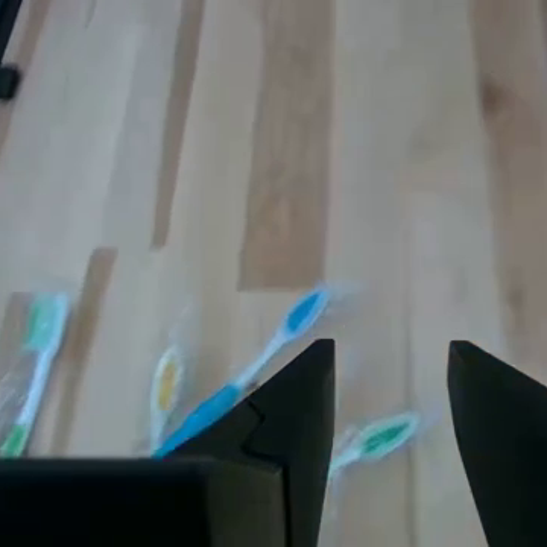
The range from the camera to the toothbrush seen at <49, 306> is 25.1 centimeters.
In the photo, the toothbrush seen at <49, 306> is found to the left of the gripper.
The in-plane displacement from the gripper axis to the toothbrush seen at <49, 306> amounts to 16.2 centimeters to the left and 4.7 centimeters down.
